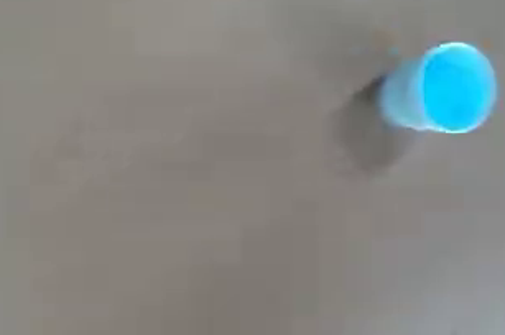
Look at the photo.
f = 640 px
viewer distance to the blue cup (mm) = 551
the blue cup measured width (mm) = 101
